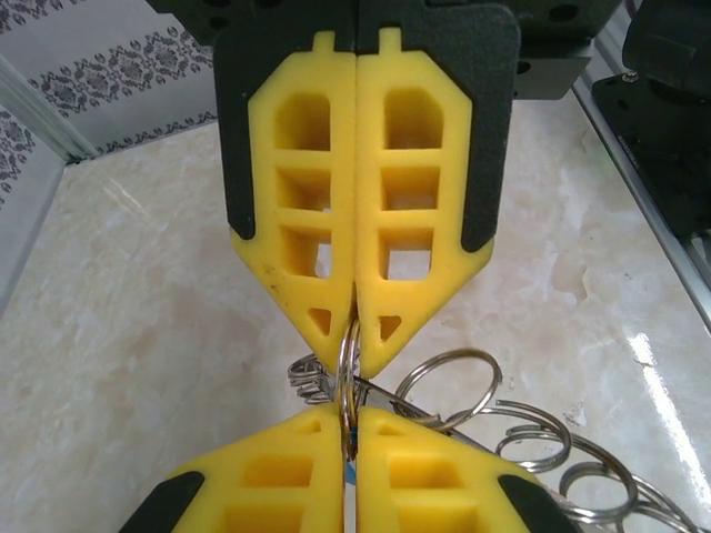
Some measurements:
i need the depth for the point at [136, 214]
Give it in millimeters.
564mm
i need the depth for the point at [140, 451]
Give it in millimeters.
381mm
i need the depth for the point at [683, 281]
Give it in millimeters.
325mm
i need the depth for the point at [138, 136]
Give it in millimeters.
732mm
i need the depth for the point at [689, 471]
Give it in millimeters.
264mm
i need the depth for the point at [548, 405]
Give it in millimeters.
306mm
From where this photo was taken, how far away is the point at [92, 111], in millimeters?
691mm
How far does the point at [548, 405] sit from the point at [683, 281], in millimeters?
143mm
